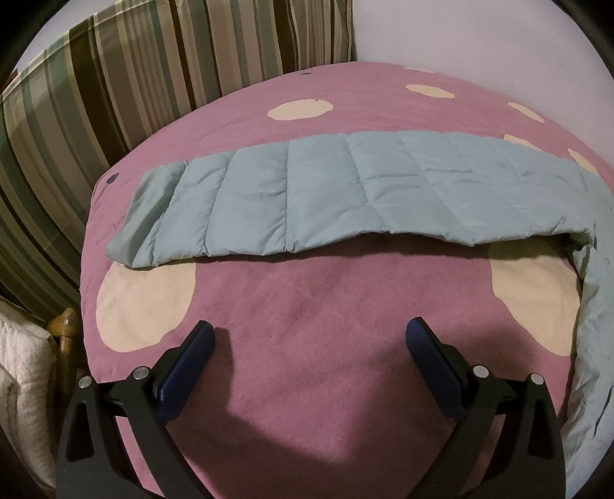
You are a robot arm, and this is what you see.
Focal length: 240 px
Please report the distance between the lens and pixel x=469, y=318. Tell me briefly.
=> The depth is 4 inches.
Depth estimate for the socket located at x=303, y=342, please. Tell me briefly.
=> The camera can't see the socket from here.
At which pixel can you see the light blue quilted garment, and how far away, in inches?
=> x=345, y=192, 6 inches
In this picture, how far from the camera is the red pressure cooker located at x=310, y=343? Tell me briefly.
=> The camera can't see the red pressure cooker from here.
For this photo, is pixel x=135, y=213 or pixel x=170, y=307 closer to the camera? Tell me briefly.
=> Pixel x=170, y=307 is the nearer one.
